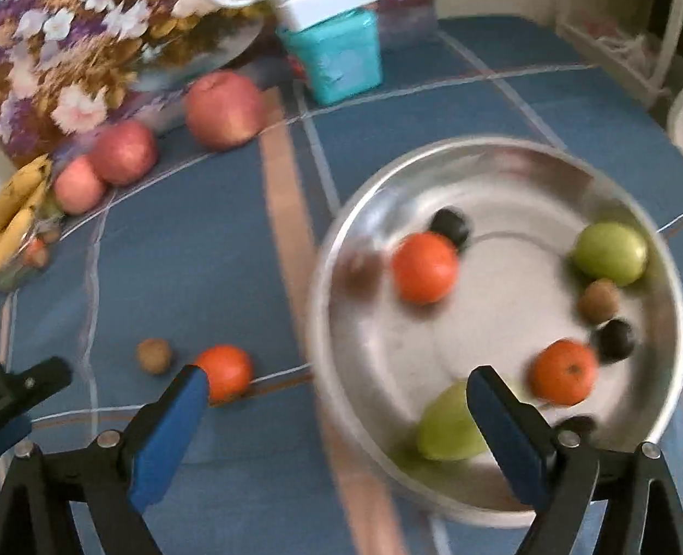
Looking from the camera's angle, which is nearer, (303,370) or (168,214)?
(303,370)

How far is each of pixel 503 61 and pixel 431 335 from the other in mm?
325

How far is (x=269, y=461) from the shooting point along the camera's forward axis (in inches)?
6.84

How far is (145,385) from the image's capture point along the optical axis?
20.8 cm

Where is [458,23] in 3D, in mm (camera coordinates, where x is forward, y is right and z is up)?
(348, 165, 354)

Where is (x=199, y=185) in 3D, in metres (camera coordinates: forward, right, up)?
(0.278, -0.129, 0.084)

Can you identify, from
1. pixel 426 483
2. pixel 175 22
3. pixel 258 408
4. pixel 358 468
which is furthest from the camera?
pixel 175 22

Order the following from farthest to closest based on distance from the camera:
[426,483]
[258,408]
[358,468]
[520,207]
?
[520,207], [258,408], [358,468], [426,483]

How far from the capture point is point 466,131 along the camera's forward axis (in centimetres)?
24.9

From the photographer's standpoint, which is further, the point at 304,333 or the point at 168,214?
the point at 168,214

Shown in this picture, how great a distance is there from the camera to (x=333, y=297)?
0.601 feet

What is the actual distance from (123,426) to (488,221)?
1.002 ft

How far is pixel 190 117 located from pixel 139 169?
0.092 m

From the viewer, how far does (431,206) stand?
0.717ft

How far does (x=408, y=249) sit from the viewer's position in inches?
7.07

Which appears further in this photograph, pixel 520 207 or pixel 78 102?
pixel 78 102

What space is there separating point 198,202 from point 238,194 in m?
0.040

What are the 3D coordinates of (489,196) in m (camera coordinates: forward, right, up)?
(0.216, 0.105, 0.057)

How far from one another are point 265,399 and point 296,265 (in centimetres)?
8.9

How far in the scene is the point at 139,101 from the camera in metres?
0.301

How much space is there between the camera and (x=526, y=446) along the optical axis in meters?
0.067

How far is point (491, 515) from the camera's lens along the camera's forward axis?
4.47 inches

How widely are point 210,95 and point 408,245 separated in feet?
0.717
